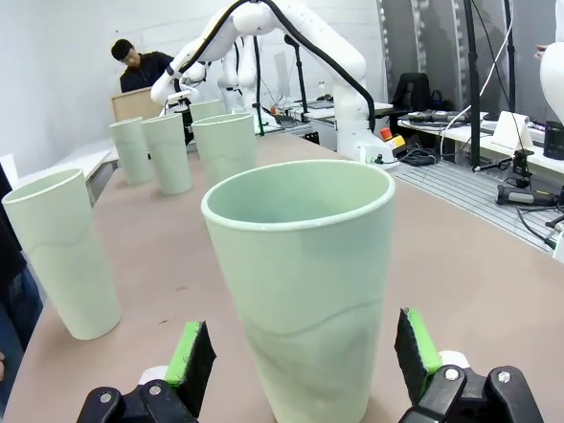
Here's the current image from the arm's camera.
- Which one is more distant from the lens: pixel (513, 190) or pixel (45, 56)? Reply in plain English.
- It would be pixel (45, 56).
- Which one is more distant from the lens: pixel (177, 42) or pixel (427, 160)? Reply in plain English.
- It would be pixel (177, 42).
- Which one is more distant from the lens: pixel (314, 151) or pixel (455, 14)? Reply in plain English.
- It would be pixel (455, 14).
